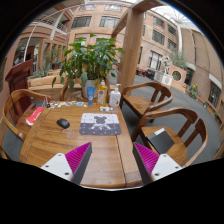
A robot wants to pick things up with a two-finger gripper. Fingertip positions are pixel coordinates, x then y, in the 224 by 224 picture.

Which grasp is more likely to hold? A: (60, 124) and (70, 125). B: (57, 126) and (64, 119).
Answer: B

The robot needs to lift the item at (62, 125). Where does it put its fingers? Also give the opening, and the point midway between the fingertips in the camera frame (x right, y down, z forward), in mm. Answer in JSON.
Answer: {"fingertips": [[63, 128], [69, 122]], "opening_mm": 70, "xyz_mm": [-286, 85, 489]}

